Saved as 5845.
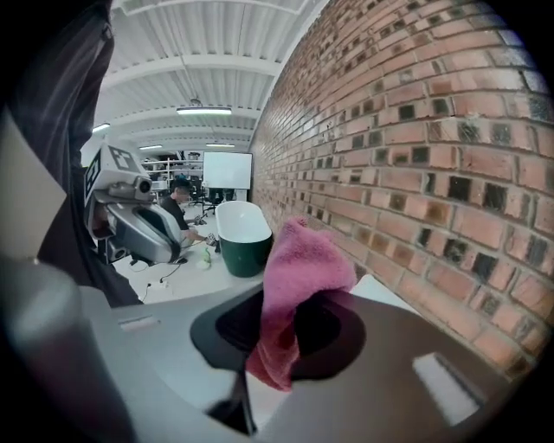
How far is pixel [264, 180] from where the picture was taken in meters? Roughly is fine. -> Pixel [264, 180] sits about 1.9 m away.
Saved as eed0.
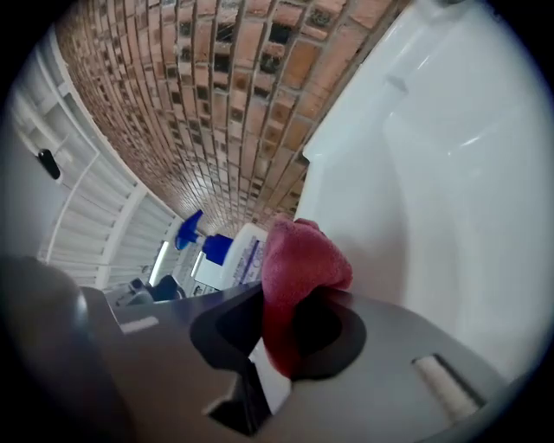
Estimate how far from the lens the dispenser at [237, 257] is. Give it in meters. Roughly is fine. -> Close to 0.1 m.
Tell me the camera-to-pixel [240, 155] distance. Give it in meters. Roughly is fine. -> Around 0.5 m.
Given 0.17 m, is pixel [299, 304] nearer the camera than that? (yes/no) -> Yes
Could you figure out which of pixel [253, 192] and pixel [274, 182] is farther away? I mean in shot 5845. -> Probably pixel [253, 192].
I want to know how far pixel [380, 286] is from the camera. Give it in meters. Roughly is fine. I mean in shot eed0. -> 0.1 m.
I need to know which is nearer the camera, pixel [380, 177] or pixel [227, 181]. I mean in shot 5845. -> Pixel [380, 177] is nearer the lens.
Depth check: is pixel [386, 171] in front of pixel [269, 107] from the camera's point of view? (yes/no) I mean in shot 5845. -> Yes
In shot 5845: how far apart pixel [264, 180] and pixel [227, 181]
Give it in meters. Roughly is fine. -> Straight line: 1.9 m.
